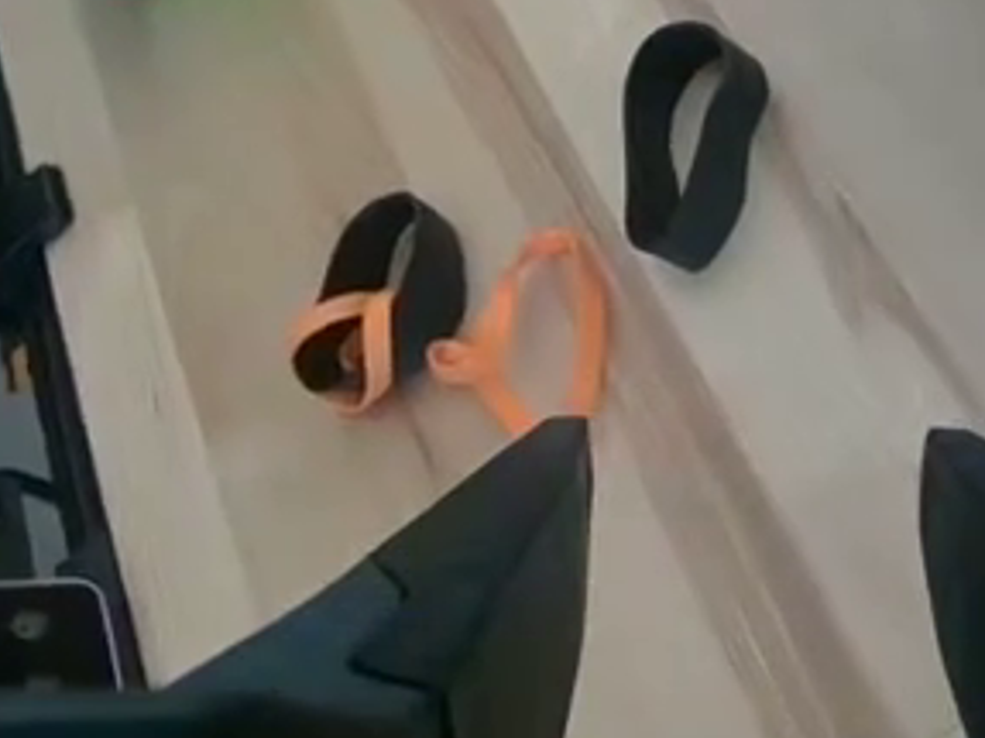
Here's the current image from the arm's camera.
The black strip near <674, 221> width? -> About 0.028 meters.
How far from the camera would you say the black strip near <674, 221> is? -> About 0.240 meters.
